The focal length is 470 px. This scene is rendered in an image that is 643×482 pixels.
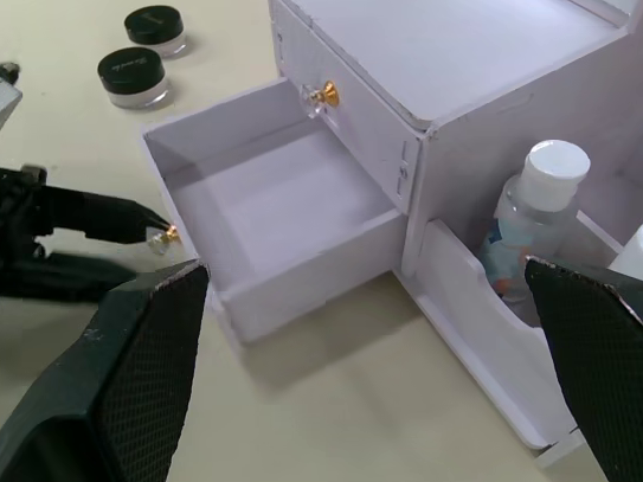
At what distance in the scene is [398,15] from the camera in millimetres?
233

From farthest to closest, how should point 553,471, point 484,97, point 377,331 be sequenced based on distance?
point 377,331 → point 553,471 → point 484,97

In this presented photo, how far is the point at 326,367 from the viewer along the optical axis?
0.818 ft

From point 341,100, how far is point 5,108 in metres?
0.148

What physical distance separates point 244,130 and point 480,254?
0.175 meters

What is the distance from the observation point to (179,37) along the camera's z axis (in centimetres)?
43.7

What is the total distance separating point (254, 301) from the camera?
22.5cm

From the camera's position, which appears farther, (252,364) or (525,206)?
(252,364)

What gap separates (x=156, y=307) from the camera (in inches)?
2.93

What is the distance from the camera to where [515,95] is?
188mm

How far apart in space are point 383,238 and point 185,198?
145 mm

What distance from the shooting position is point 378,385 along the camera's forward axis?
0.797 ft

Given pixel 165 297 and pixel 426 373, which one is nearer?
pixel 165 297

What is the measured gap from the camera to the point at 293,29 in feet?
0.853

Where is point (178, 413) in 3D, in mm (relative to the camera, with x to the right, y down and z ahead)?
(-25, 30, 81)

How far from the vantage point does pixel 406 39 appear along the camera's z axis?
0.720 ft

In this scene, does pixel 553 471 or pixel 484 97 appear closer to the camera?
pixel 484 97

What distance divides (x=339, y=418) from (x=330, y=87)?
168 millimetres

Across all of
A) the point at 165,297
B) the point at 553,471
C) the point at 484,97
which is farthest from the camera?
the point at 553,471

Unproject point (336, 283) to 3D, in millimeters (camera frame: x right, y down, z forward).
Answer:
(8, 22, 249)

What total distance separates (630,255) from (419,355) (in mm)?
123

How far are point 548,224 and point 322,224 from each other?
13.8 cm

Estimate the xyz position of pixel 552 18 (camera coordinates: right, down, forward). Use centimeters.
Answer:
(11.3, -10.9, 22.2)
